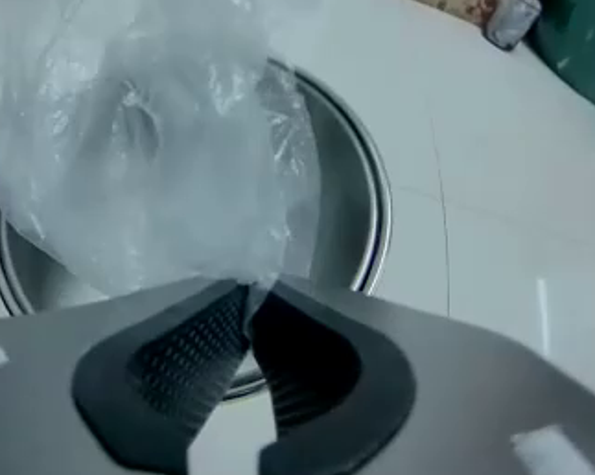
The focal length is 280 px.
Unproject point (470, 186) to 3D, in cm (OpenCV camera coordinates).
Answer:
(40.0, -9.2, 60.2)

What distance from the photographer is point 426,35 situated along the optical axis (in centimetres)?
86.2

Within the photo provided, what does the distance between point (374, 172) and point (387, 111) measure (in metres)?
0.557

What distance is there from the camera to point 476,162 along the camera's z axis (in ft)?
2.089

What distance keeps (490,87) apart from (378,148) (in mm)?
657

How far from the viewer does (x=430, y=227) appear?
0.535 meters

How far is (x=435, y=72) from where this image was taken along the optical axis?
0.760 metres

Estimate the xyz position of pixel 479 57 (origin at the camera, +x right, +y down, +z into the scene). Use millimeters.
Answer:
(791, -660, 898)

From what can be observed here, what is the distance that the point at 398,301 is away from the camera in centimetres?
47.1

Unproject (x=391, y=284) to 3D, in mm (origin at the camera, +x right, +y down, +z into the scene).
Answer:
(154, 81, 478)

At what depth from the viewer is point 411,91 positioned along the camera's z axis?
68.5 centimetres

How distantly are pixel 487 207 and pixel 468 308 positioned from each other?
240 mm

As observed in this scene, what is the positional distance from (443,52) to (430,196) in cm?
69.1

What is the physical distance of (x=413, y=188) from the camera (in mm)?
560

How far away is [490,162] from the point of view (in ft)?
2.136

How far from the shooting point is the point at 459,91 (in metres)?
0.748
